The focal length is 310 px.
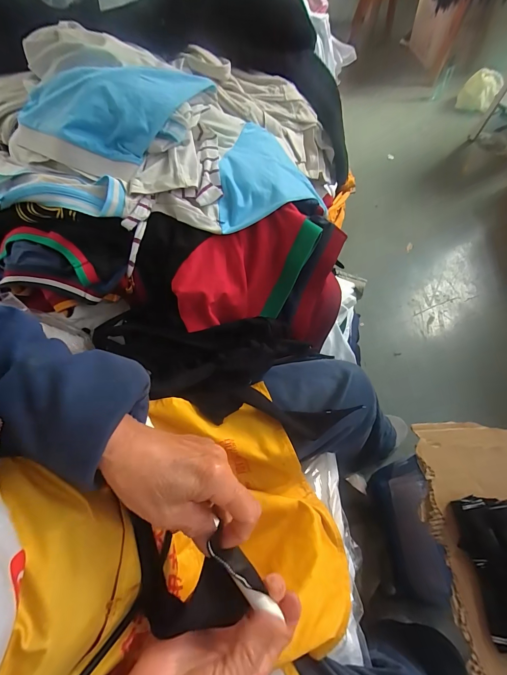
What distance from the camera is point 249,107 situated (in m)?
0.538

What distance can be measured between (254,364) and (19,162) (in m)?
0.438

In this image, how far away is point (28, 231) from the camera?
0.412 metres

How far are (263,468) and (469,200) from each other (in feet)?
4.801

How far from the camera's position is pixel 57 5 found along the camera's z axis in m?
0.499

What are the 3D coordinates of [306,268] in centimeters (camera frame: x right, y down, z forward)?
(7.3, -9.5, 43.3)

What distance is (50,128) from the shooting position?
0.394 meters

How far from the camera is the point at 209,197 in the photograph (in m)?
0.404

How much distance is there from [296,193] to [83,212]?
27.2cm

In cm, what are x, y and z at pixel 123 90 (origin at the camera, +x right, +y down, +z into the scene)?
(-15.8, -30.1, 38.4)

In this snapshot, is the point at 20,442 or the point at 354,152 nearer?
the point at 20,442

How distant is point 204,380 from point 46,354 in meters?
0.167

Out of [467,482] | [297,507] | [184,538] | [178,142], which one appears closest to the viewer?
[184,538]

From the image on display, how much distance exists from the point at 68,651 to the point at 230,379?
0.242 m

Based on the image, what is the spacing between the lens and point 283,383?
0.405 m

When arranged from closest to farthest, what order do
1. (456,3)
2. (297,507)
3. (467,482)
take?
1. (297,507)
2. (467,482)
3. (456,3)

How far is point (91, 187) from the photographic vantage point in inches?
15.60

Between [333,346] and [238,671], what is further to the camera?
[333,346]

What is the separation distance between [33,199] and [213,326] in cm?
27.3

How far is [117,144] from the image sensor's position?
1.317ft

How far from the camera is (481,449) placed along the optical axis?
48.2cm

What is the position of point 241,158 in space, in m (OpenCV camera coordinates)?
(-0.017, -0.260, 0.457)
